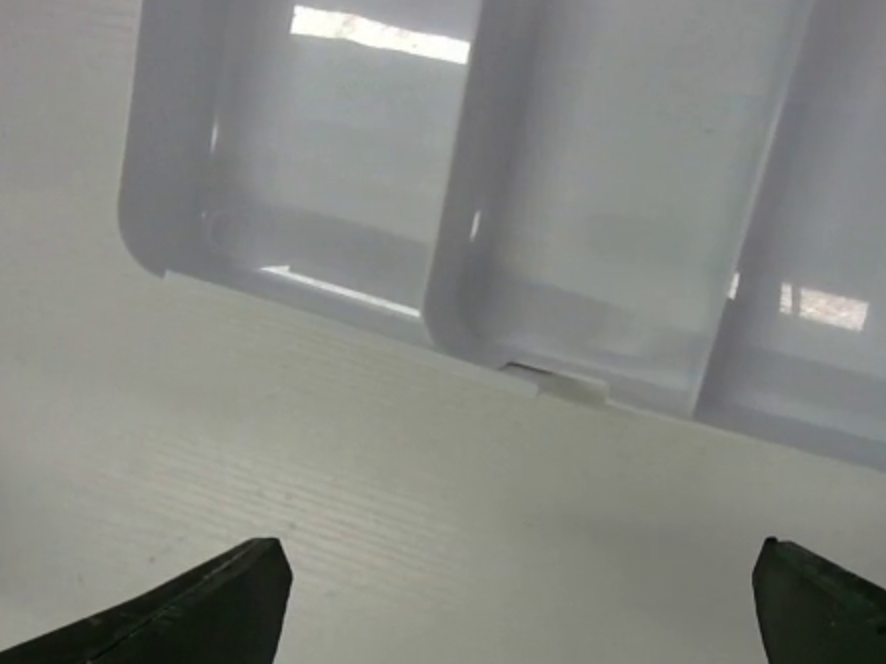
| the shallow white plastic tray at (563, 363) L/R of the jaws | right |
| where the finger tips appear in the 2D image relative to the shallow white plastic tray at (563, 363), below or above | below |
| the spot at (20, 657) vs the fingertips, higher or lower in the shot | lower |
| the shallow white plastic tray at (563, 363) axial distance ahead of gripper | 10.5 centimetres |
